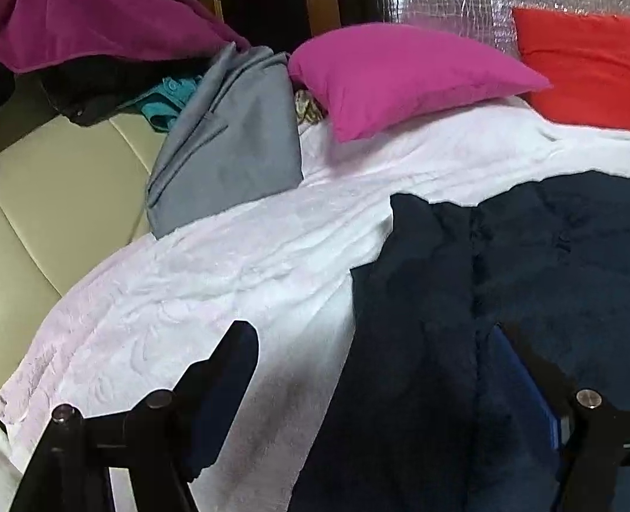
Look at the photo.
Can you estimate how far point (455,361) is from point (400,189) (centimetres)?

Roughly 32 centimetres.

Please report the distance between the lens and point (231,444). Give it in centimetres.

23 centimetres or so.

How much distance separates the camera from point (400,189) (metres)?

I'd say 0.46 metres.

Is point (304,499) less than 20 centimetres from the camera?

yep

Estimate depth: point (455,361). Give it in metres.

It's roughly 0.19 metres from the lens.

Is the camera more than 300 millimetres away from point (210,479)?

nope

